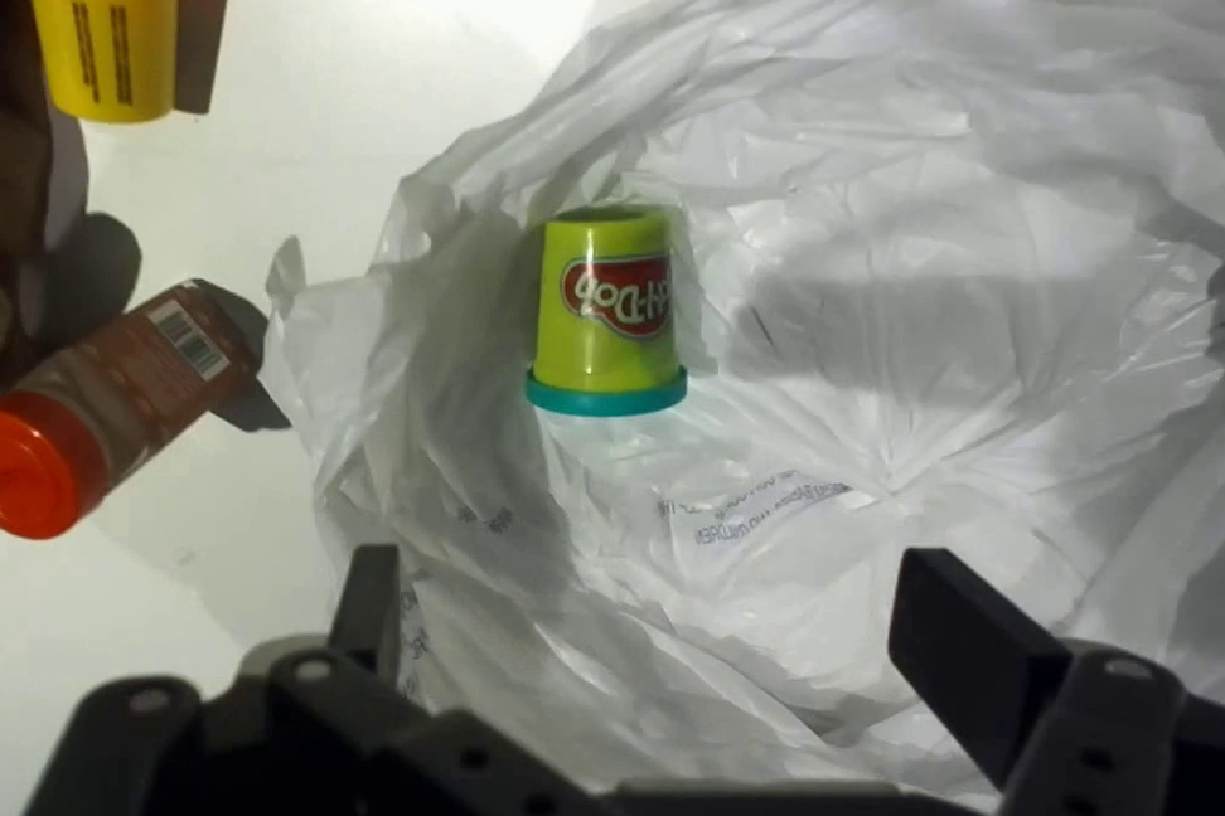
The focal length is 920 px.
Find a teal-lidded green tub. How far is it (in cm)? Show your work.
Location: (604, 307)
Edge pixels: (606, 207), (606, 414)
Apparent size = 414 - 207 = 207 px
Physical size ≈ 6.0 cm
Distance = focal length · physical size / apparent size = 920 · 6.0 / 207 = 26.7 cm
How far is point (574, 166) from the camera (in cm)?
25.7
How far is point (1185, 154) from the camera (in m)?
0.21
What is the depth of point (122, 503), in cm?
40.8
